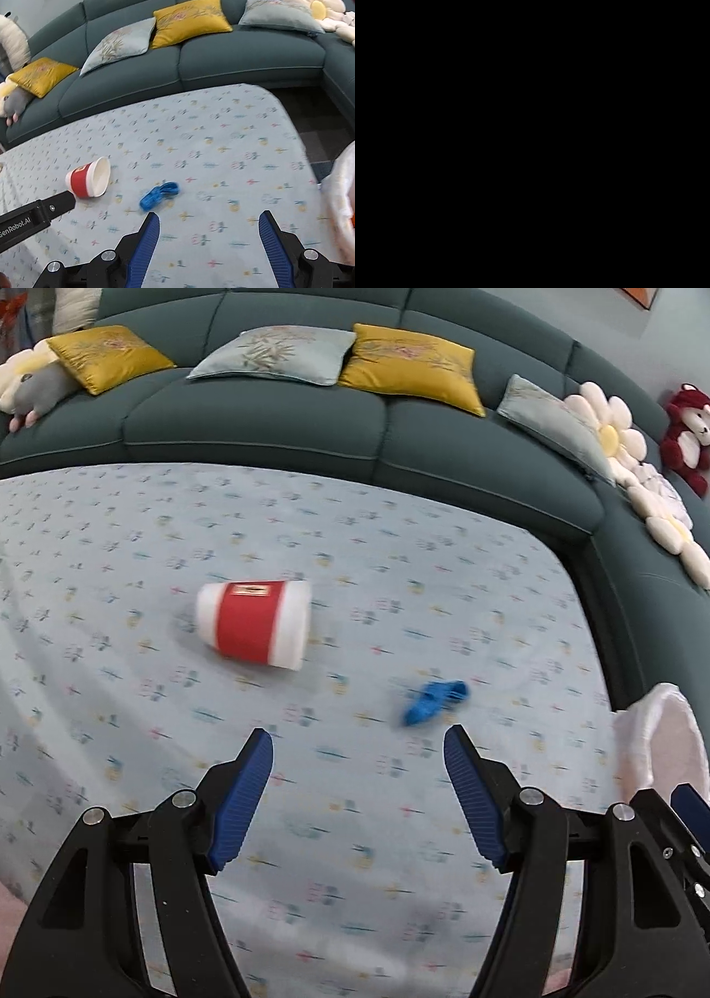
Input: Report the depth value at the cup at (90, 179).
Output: 330 mm
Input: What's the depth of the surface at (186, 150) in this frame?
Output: 369 mm
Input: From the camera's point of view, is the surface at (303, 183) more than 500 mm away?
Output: No
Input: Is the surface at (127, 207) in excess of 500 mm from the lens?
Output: No
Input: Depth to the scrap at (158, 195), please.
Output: 301 mm
